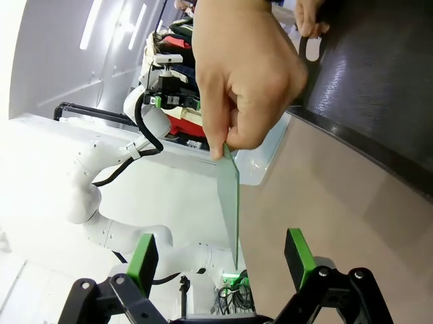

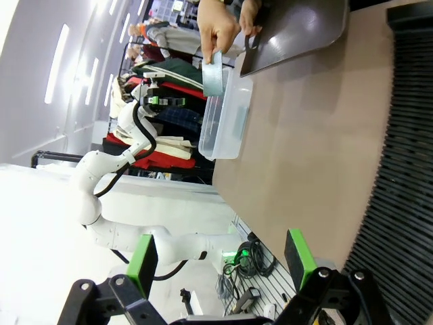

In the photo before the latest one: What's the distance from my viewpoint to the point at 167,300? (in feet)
4.5 ft.

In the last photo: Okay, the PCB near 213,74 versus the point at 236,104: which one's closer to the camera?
The PCB near 213,74.

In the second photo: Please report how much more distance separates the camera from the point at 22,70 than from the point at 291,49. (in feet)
4.1 ft.

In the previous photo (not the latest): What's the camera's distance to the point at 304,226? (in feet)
1.4 ft.

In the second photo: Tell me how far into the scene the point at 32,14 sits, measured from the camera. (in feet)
5.0 ft.

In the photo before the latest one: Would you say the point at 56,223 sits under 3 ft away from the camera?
No.

